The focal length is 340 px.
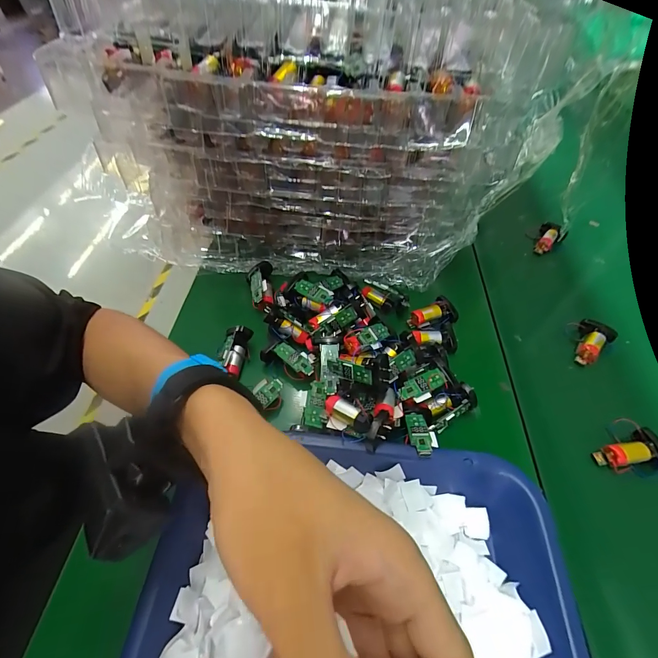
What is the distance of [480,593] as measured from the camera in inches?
8.64

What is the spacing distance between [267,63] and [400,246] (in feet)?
0.656

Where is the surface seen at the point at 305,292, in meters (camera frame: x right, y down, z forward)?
(-0.023, -0.036, 0.333)

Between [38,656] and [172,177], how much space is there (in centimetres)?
39.0

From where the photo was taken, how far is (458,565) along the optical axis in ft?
0.748

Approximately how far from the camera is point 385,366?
10.38 inches

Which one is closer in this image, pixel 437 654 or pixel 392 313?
pixel 437 654

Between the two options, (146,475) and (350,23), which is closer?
(146,475)

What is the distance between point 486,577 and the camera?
0.739ft

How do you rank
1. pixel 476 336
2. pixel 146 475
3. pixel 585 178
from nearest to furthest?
pixel 146 475
pixel 585 178
pixel 476 336

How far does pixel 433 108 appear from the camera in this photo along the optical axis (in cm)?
22.9

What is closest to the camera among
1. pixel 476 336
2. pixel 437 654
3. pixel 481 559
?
pixel 437 654

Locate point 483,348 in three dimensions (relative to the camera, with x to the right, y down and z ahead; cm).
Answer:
(27.5, 3.4, 60.8)

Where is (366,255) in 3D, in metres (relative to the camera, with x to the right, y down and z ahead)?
(0.041, -0.080, 0.374)

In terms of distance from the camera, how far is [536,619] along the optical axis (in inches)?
8.11

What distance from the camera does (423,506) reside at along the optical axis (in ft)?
0.807

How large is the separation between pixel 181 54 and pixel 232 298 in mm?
247

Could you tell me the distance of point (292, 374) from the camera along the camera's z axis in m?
0.314

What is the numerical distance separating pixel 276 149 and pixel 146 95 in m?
0.094

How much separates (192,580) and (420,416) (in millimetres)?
192

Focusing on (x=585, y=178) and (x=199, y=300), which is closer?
(x=199, y=300)

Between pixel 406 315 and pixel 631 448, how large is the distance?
0.217 m

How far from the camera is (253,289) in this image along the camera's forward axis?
1.173 ft
